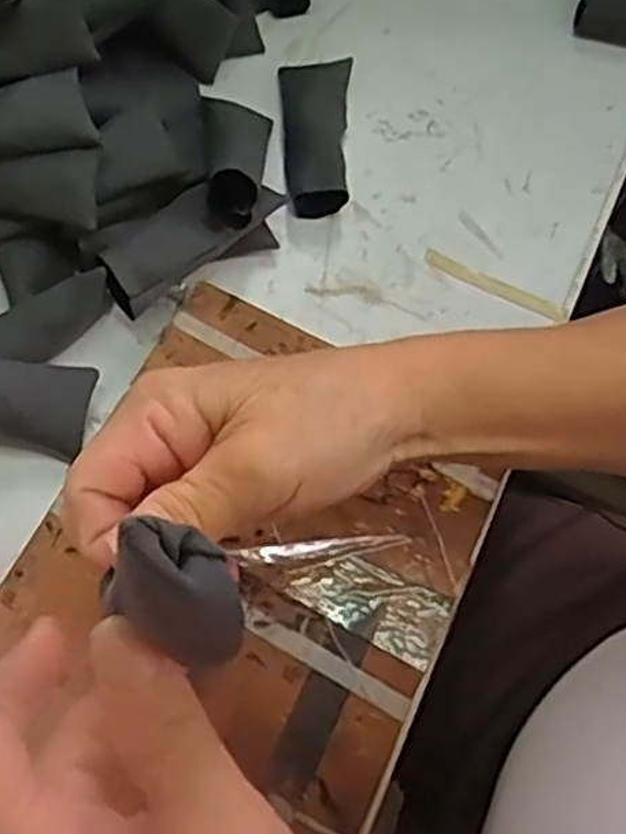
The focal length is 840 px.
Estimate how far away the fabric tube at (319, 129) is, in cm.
47.9
